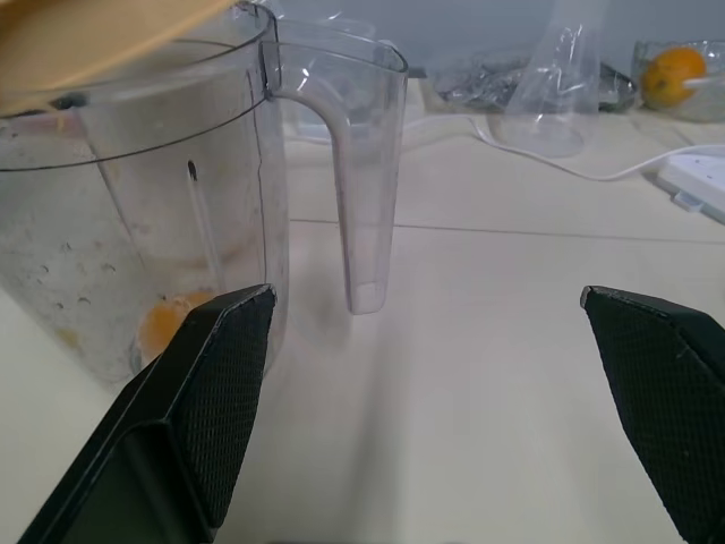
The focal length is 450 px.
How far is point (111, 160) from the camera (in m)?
0.119
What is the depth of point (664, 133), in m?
0.489
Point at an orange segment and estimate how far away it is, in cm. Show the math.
Location: (677, 65)
Edges: (657, 55), (686, 98)
Apparent span = √((686 - 657)² + (98 - 55)²) = 52 px
True span ≈ 6.2 cm
Depth = focal length · true span / apparent span = 450 · 6.2 / 52 = 53.7 cm
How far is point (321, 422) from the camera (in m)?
0.230
